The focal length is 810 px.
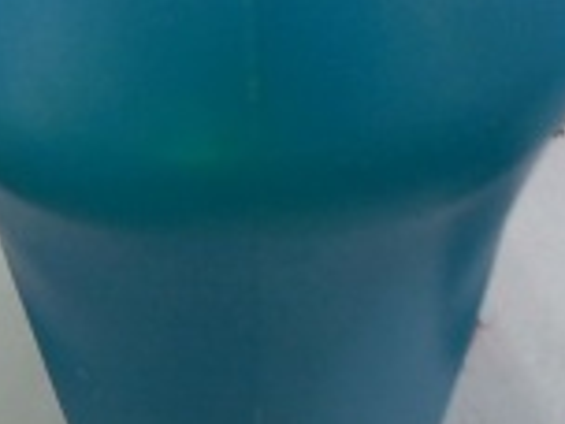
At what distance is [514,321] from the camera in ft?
0.709

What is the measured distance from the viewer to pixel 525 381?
206mm

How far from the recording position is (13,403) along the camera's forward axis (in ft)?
0.640

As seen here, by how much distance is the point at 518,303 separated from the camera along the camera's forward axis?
0.220 metres

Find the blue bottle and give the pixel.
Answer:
(258, 165)

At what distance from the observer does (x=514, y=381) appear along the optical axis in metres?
0.206
